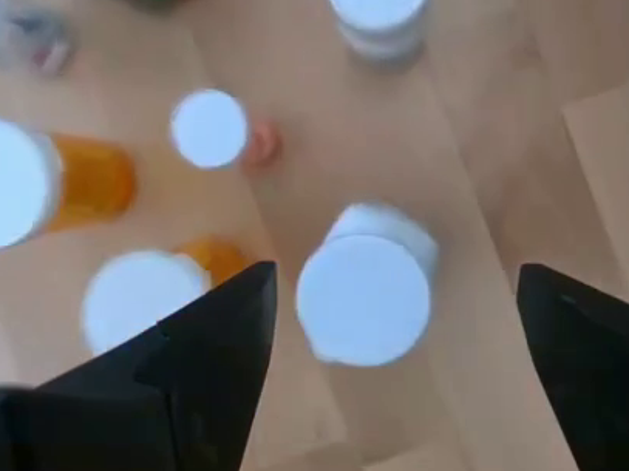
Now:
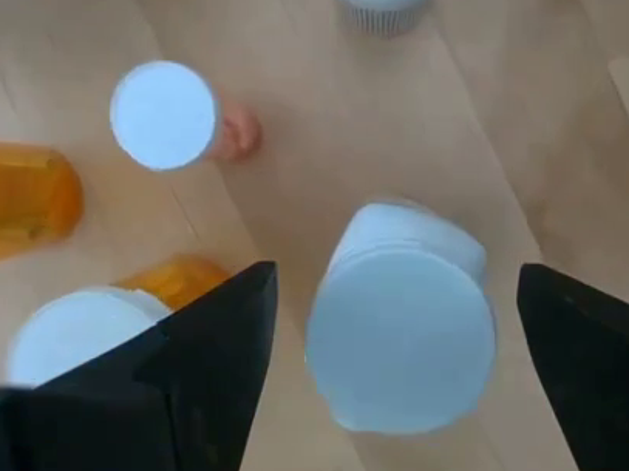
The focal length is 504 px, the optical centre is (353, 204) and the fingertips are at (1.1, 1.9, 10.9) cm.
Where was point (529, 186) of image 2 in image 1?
[490, 197]
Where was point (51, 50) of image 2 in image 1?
[122, 66]
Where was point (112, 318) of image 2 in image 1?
[162, 276]
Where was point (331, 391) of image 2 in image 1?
[314, 330]
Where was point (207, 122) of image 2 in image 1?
[240, 137]
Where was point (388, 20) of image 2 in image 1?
[385, 65]
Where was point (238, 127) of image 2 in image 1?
[263, 138]
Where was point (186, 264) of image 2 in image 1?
[213, 243]
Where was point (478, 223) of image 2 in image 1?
[445, 224]
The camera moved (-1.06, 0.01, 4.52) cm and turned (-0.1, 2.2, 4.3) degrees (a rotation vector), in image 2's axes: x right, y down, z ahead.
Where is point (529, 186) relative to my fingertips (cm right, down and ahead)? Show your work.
Same point in image 1: (490, 197)
Lens distortion: small
Without the rotation = (490, 197) rotated by (0.1, -2.2, -4.3) degrees = (469, 187)
Parallax in x = 469 - 529 = -60 px
Pixels from centre = 469 - 353 = 116 px
Depth = (focal length · move right - pixels from centre · move ahead) / parallax = (504 · (-1.06) - 116 · 4.52) / (-60) = (-534.24 - 524.32) / (-60) = -1058.56 / (-60) = 17.6 cm
Right of the camera = (x - centre x) · depth / focal length = (529 - 353) · 17.6 / 504 = 6.1 cm
Down from the camera = (y - centre y) · depth / focal length = (186 - 204) · 17.6 / 504 = -0.6 cm
From the fingertips = (right, down, depth) - fingertips = (6.1, -0.6, 17.6) - (1.1, 1.9, 10.9) = (5.0, -2.5, 6.7) cm
Is that point where the fingertips would close? no
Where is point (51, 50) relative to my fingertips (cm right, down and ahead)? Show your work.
Same point in image 1: (122, 66)
Lens distortion: small
Without the rotation = (122, 66) rotated by (0.1, -2.2, -4.3) degrees = (88, 81)
Parallax in x = 88 - 51 = 37 px
Pixels from centre = 88 - 353 = -265 px
Depth = (focal length · move right - pixels from centre · move ahead) / parallax = (504 · (-1.06) - (-265) · 4.52) / 37 = (-534.24 - (-1197.8)) / 37 = 663.56 / 37 = 17.9 cm
Right of the camera ≈ -10.8 cm
Down from the camera ≈ -5.6 cm
From the fingertips = (right, down, depth) - fingertips = (-10.8, -5.6, 17.9) - (1.1, 1.9, 10.9) = (-11.9, -7.5, 7.0) cm
Is that point where the fingertips would close? no
